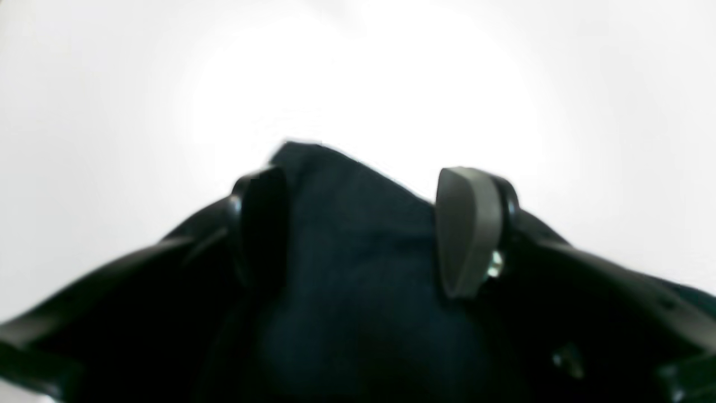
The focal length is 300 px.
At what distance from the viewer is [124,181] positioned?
192 mm

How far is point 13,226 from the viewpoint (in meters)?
0.192

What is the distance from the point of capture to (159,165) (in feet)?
0.631

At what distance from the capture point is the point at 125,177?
0.193m
